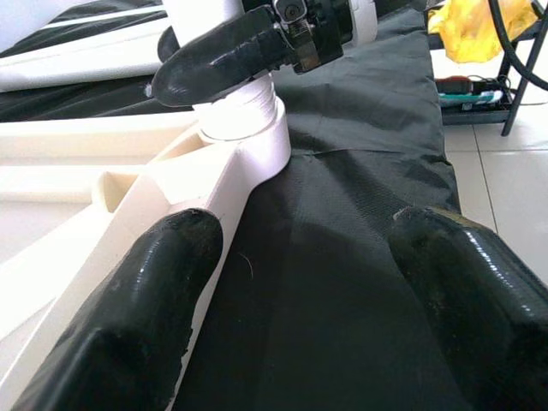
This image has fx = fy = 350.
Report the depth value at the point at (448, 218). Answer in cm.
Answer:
roughly 7.9 centimeters
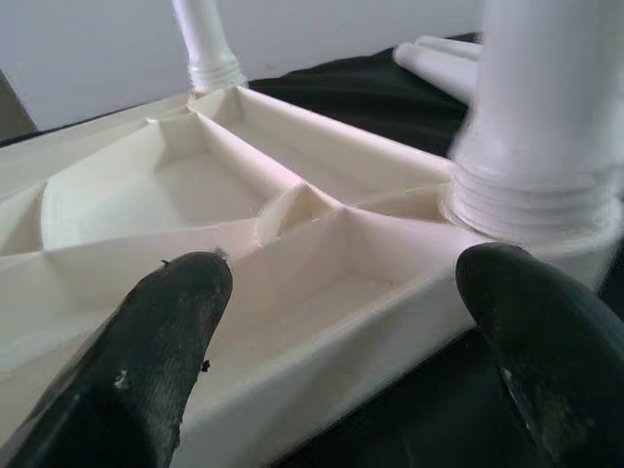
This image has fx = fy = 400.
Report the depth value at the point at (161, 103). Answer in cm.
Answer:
roughly 33.3 centimeters
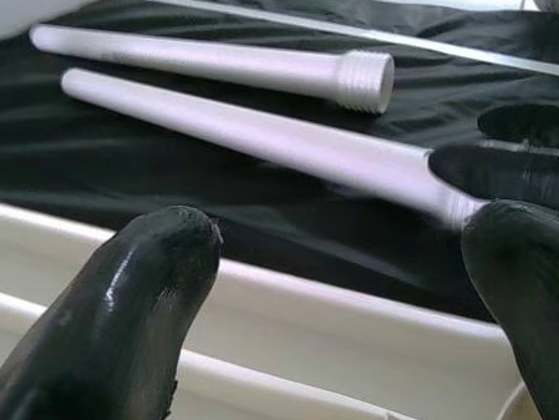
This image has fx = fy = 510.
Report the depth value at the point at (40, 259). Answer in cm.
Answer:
roughly 27.0 centimeters
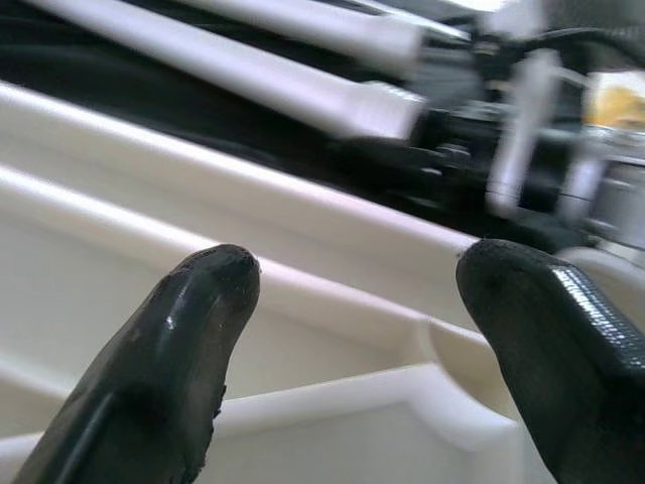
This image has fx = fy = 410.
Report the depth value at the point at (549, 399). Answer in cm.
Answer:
roughly 6.7 centimeters
